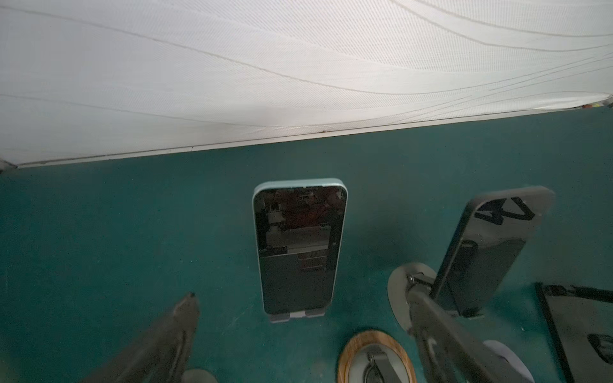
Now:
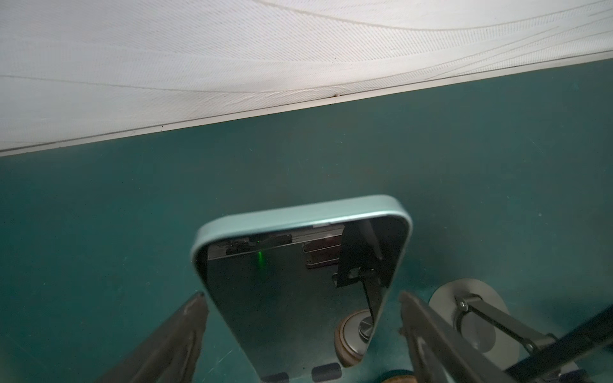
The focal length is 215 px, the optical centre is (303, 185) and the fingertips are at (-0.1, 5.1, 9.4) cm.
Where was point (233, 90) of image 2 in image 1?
[250, 124]
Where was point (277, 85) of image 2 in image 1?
[281, 122]
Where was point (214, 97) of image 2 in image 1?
[236, 128]
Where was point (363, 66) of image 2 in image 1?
[343, 113]
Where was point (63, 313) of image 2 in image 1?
[113, 283]
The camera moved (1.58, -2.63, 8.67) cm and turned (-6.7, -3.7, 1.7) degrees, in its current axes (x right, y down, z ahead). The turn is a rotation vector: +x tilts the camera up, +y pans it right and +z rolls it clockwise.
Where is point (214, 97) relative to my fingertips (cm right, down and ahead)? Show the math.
In image 1: (236, 128)
Lens distortion: small
Corrected for the turn = (236, 128) rotated by (6.7, 3.7, -1.7) degrees = (247, 103)
Parallax in x = 247 − 214 = 33 px
Pixels from centre = 247 − 303 = -56 px
Depth = (focal length × move right − pixels from centre × move ahead) ÷ parallax = (215 × 1.58 − (-56) × 8.67) ÷ 33 = (339.7 − (-485.52)) ÷ 33 = 825.22 ÷ 33 = 25.0 cm
Right of the camera ≈ -10.3 cm
Down from the camera ≈ -9.6 cm
From the fingertips = (right, down, depth) − fingertips = (-10.3, -9.6, 25.0) − (-0.1, 5.1, 9.4) = (-10.2, -14.7, 15.6) cm
Between the fingers? no
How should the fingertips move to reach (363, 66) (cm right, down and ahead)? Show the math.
In image 1: (343, 113)
Lens distortion: small, but non-square pixels can throw off triangulation
Estimated depth ≈ 24.9 cm
Right of the camera ≈ 7.0 cm
Down from the camera ≈ -12.9 cm
From the fingertips = (right, down, depth) − fingertips = (7.0, -12.9, 24.9) − (-0.1, 5.1, 9.4) = (7.1, -18.0, 15.5) cm
Between the fingers? no
